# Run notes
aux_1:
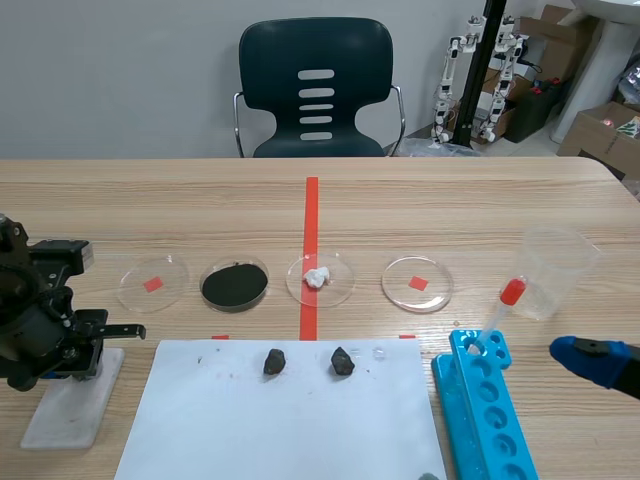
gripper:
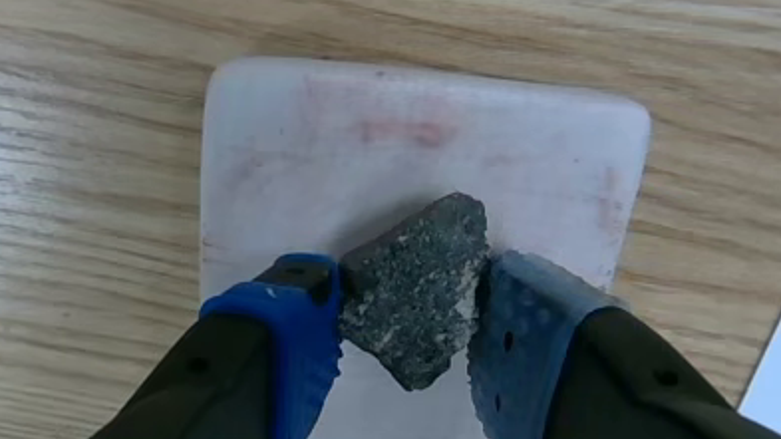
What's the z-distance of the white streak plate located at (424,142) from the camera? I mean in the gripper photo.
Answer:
11.3 cm
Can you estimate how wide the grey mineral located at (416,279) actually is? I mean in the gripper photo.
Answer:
2.2 cm
